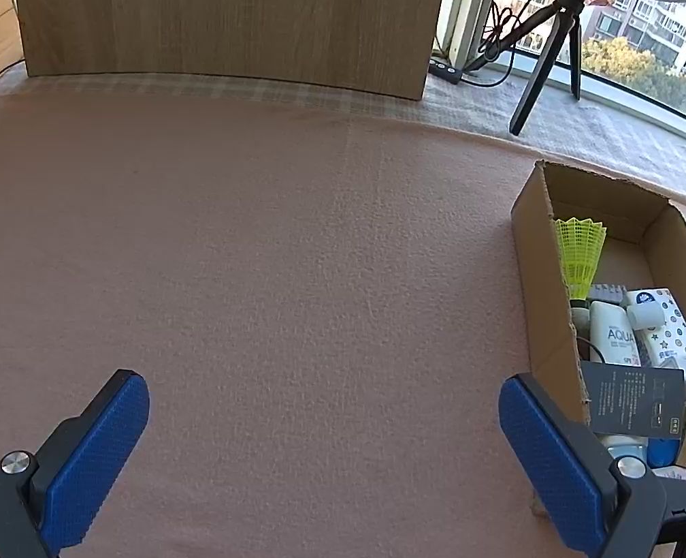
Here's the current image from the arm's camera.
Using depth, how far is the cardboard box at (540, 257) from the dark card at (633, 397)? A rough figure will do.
5 inches.
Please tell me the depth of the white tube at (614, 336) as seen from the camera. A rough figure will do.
10 inches.
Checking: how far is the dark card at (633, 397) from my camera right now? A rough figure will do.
9 inches.
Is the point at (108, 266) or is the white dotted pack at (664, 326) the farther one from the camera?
The point at (108, 266).
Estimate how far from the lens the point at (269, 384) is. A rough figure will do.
11 inches.
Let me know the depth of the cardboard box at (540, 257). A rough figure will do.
12 inches.
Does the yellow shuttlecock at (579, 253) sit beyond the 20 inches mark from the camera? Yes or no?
No.
